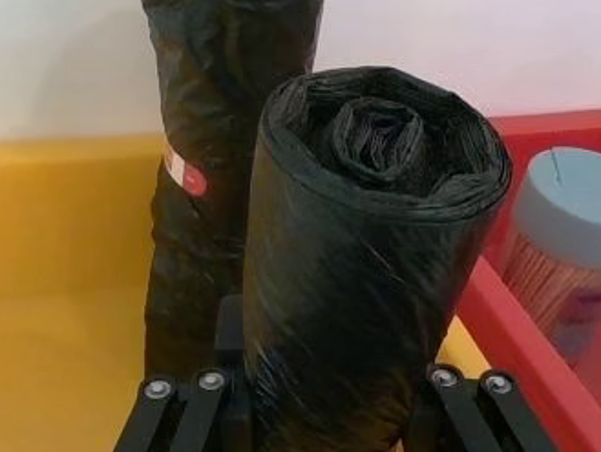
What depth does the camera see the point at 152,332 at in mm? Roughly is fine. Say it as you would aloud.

Two hundred fifty-seven millimetres.

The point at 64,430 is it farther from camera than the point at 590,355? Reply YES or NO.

NO.

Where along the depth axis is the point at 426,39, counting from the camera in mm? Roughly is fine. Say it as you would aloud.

Two hundred ninety-eight millimetres.

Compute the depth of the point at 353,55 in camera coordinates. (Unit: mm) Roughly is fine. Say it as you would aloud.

Two hundred ninety-six millimetres.

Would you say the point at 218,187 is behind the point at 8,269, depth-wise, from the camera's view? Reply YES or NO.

NO.

